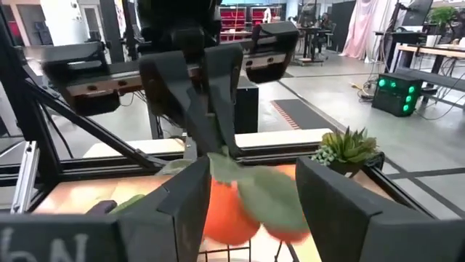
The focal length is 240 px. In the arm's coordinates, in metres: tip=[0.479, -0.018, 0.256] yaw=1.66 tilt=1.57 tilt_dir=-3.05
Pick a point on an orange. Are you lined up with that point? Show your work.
Orange: pixel (231, 228)
Going straight down, the gripper lands at: (254, 187)
Gap right in the picture ≈ -0.011 m
Gap up in the picture ≈ -0.003 m
Picture right, in the arm's axes = (cos(yaw), sin(yaw)) = (cos(1.66), sin(1.66)) = (-0.089, 0.996)
Picture up, in the arm's axes = (-sin(yaw), cos(yaw)) = (-0.996, -0.089)
Move = gap right × picture right + gap up × picture up = -0.011 × (-0.089, 0.996) + (-0.003) × (-0.996, -0.089) = (0.004, -0.011) m
Target = tip + move = (0.479, -0.018) + (0.004, -0.011) = (0.483, -0.029) m
Length of the move = √(0.004² + (-0.011)²) = 0.012 m
Lined up (within 0.02 m)? 0.012 < 0.02, so yes
